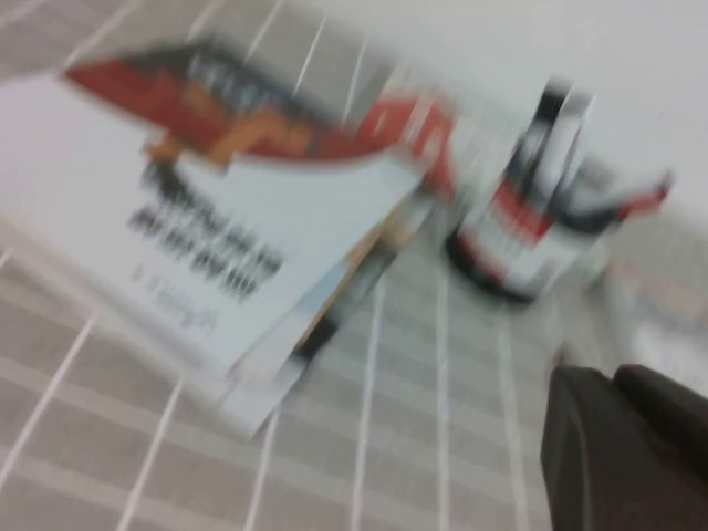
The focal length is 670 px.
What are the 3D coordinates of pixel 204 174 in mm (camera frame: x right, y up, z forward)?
(-86, 61, 407)

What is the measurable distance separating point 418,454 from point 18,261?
0.220 m

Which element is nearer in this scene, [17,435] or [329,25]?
[17,435]

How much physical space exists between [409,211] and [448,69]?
0.313 meters

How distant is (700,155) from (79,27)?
662mm

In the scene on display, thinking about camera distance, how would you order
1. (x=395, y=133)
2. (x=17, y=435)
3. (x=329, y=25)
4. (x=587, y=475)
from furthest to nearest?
(x=329, y=25), (x=395, y=133), (x=17, y=435), (x=587, y=475)

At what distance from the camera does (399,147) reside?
56.6 cm

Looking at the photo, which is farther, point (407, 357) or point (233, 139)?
point (233, 139)

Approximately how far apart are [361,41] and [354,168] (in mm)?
294

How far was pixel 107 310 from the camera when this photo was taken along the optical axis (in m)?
0.319

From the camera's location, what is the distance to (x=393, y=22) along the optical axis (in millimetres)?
732

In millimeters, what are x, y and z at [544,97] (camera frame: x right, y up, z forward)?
(134, 120, 457)

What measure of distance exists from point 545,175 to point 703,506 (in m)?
0.385

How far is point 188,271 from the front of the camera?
34.2 centimetres

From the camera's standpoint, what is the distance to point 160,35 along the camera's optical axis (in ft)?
1.737

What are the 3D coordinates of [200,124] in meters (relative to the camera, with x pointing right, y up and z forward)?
(-0.097, 0.100, 0.445)

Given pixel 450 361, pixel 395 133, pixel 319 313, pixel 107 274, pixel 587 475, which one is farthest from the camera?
pixel 395 133

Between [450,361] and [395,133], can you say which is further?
[395,133]

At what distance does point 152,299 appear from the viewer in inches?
12.56

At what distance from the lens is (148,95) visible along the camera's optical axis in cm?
44.3

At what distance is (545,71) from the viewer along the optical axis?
73.9 cm

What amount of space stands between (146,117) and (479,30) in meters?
0.433

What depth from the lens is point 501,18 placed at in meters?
0.709
